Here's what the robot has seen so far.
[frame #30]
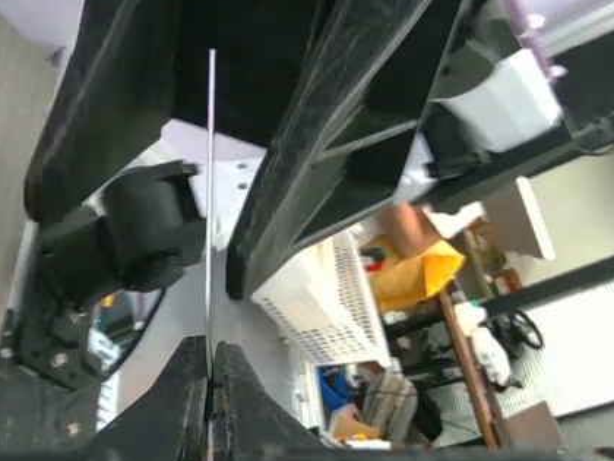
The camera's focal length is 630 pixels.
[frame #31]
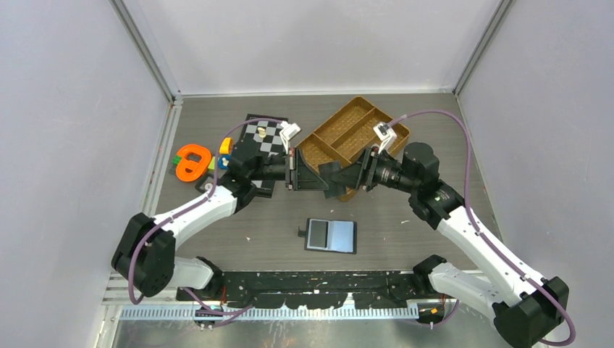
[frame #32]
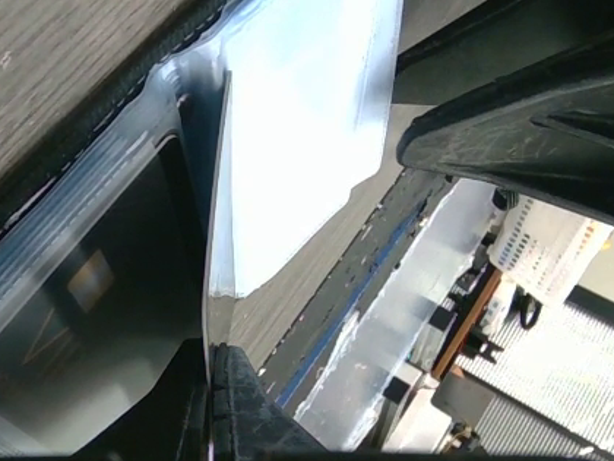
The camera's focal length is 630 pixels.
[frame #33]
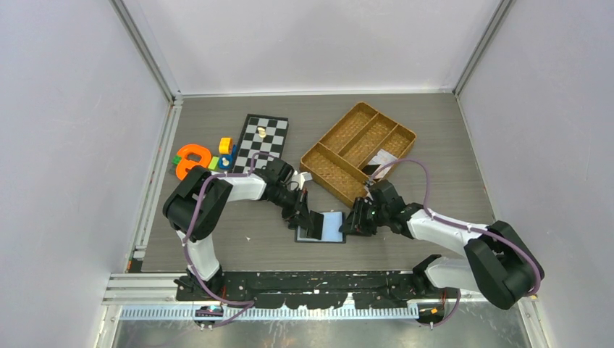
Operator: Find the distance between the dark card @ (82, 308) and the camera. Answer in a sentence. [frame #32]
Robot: From where the picture was taken, the dark card @ (82, 308) is about 4.3in away.
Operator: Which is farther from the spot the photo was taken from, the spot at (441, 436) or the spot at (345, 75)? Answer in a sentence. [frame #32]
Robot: Looking at the spot at (441, 436) and the spot at (345, 75), the one further back is the spot at (441, 436).
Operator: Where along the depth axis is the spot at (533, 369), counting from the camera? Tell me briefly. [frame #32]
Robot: Measured from the camera, the spot at (533, 369) is 161.7in away.
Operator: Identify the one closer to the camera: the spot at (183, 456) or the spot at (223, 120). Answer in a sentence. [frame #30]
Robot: Between the spot at (183, 456) and the spot at (223, 120), the one closer to the camera is the spot at (183, 456).
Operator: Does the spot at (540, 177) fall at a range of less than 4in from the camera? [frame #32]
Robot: nope
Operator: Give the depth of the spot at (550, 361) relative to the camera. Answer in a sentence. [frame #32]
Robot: The distance between the lens and the spot at (550, 361) is 164.9in.
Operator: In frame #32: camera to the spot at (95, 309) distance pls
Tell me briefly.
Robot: The spot at (95, 309) lies at roughly 4.5in from the camera.
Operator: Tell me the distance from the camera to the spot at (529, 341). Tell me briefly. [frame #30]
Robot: The spot at (529, 341) appears at a camera distance of 172.0in.
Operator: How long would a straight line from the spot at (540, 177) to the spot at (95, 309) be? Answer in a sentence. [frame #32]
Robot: As the crow flies, the spot at (540, 177) to the spot at (95, 309) is 5.4in.
